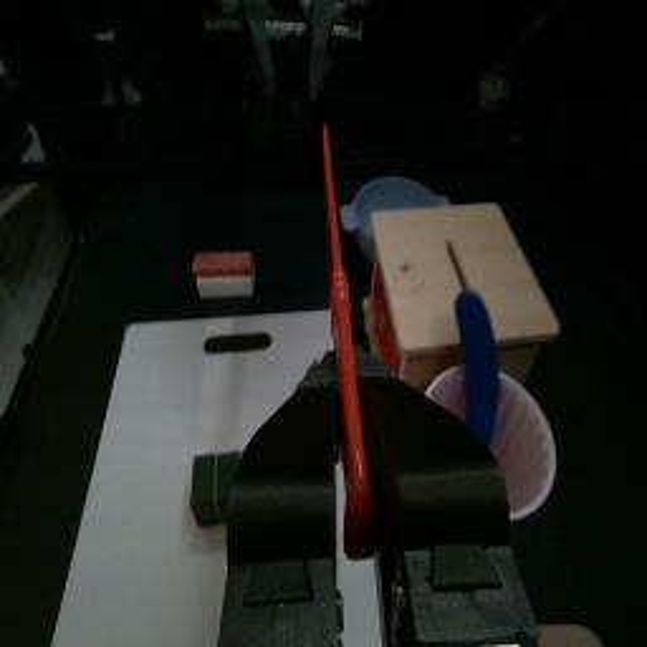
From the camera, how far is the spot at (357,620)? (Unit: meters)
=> 0.305 m
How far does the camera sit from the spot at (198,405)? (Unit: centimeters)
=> 39.8 cm
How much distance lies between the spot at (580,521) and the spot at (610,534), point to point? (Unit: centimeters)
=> 2.6 cm
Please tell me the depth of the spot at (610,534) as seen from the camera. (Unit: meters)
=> 0.352 m
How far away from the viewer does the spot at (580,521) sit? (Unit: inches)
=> 14.0 in
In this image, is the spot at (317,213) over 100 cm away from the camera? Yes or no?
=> no
